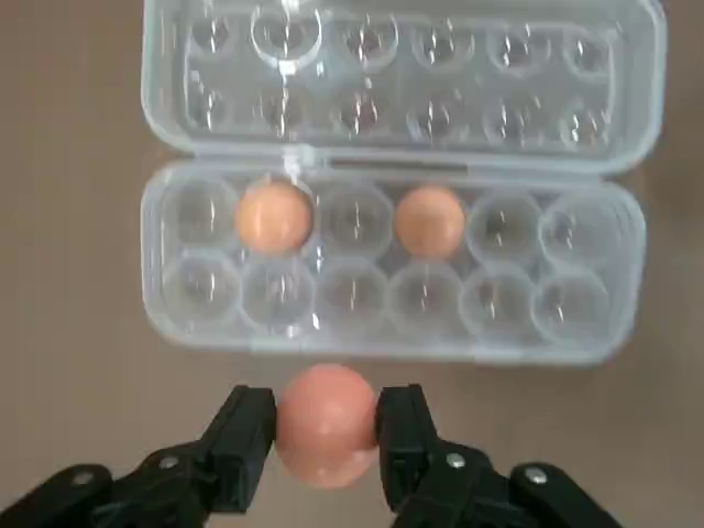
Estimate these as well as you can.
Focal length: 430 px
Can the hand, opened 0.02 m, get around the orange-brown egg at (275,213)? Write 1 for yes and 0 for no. 0
